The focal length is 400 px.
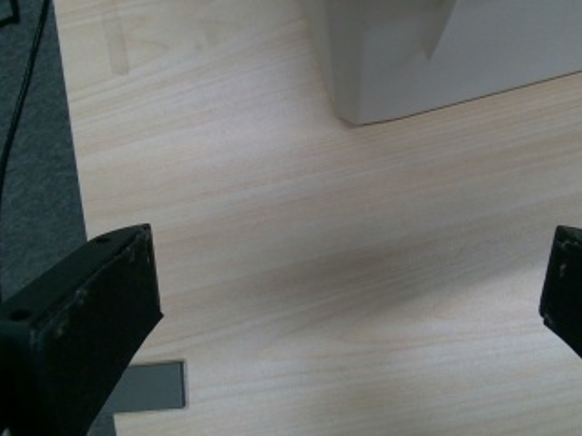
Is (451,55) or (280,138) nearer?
(451,55)

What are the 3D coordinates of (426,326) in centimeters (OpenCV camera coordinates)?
(6.2, 5.0, 17.7)

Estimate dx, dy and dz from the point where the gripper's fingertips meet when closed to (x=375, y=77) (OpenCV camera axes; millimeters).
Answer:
(14, -58, 26)

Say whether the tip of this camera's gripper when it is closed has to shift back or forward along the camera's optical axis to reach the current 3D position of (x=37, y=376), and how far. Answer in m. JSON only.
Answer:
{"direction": "back", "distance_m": 0.053}

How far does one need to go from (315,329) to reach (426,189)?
85 millimetres

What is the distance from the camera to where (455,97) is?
176 mm

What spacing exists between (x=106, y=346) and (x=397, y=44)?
0.364 feet

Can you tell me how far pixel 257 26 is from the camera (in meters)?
0.212

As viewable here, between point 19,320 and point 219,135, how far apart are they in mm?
156

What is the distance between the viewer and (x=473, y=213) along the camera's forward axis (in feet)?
0.597

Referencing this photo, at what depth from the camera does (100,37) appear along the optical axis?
0.735ft

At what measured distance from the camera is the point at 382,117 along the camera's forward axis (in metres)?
0.182

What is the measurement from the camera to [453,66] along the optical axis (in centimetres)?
14.3

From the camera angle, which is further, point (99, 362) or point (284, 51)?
point (284, 51)

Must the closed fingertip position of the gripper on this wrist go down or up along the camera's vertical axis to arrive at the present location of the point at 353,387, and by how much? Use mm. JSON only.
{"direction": "down", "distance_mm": 70}

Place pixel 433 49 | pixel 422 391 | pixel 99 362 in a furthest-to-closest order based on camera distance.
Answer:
pixel 422 391, pixel 433 49, pixel 99 362

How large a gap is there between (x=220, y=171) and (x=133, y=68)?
0.256 feet

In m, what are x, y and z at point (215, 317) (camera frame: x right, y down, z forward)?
(-0.036, 0.047, 0.191)

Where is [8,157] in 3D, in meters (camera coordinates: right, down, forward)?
(-0.662, -0.143, 0.959)

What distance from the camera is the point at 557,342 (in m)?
0.169

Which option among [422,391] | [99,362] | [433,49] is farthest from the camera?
[422,391]

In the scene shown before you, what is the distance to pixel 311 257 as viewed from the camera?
0.189 meters

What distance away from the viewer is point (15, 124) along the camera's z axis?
38.09 inches

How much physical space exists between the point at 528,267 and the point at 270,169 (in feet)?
0.429

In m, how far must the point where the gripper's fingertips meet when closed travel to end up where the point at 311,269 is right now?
0.078

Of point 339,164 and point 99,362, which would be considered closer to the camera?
point 99,362

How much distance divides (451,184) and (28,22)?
3.920ft
